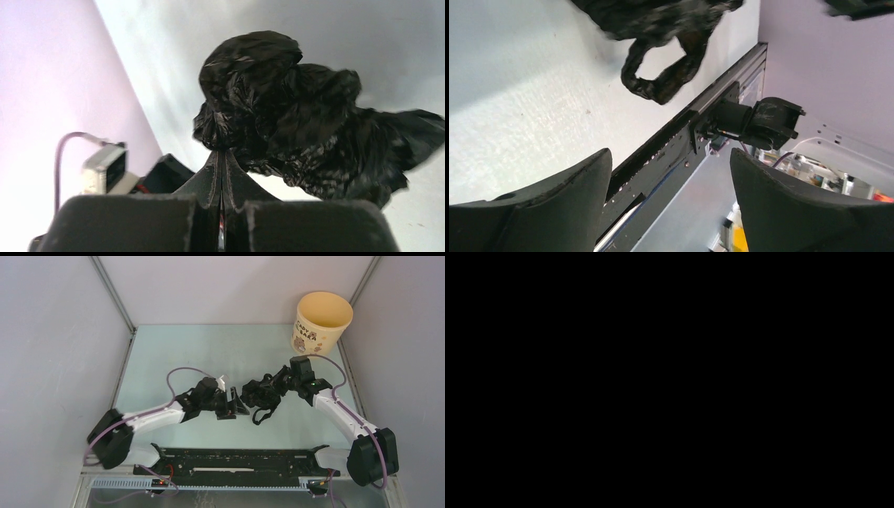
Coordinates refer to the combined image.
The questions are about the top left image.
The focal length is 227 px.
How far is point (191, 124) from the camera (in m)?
0.527
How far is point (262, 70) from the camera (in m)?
0.123
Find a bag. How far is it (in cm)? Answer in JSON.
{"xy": [283, 105], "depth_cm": 13.0}
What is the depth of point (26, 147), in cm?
63.8
